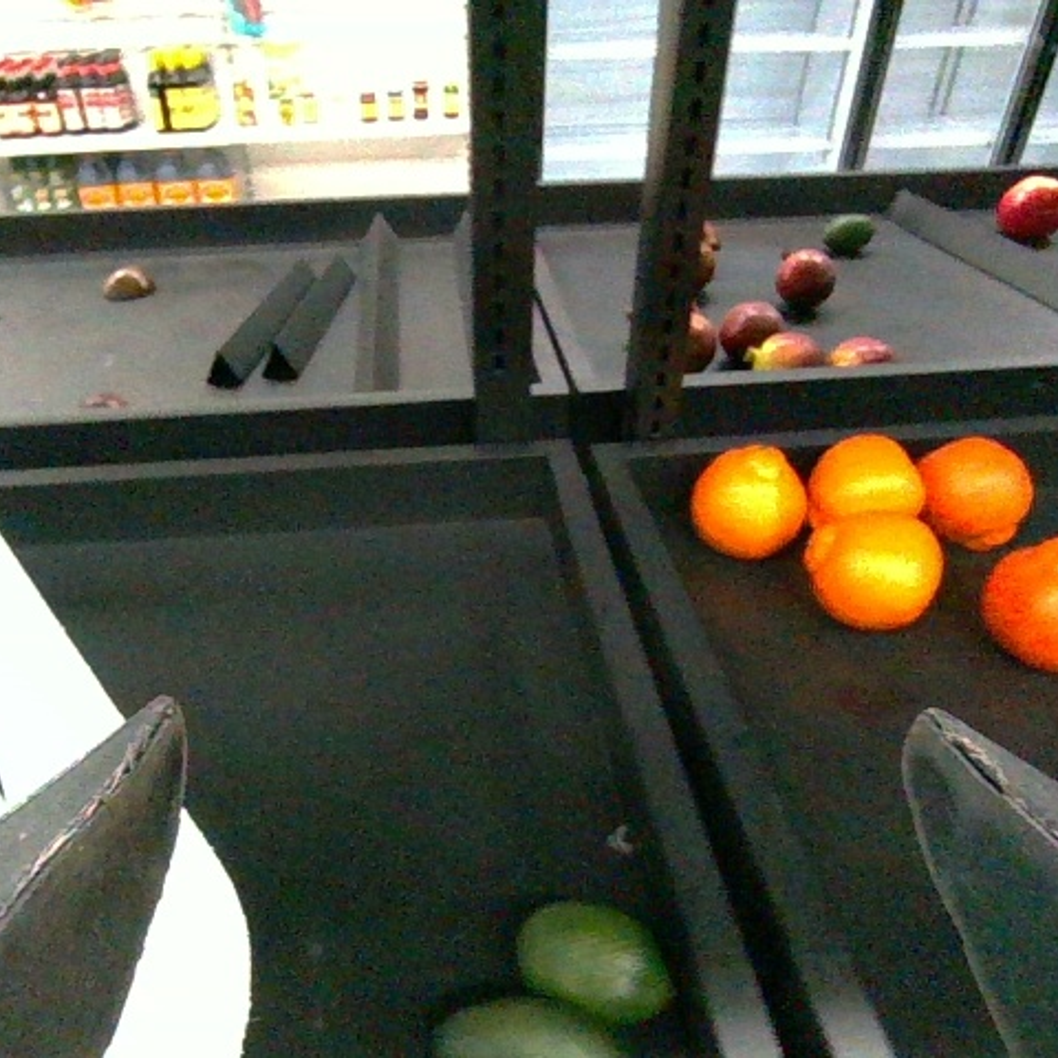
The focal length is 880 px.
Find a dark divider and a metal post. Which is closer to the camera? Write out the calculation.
Dark divider: at (671, 660), depth ≈ 60.3 cm
Metal post: at (508, 219), depth ≈ 71.7 cm
Comparison: 60.3 < 71.7
Answer: dark divider
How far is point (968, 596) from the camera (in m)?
0.720
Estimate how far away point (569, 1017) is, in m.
0.426
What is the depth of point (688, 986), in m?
0.434
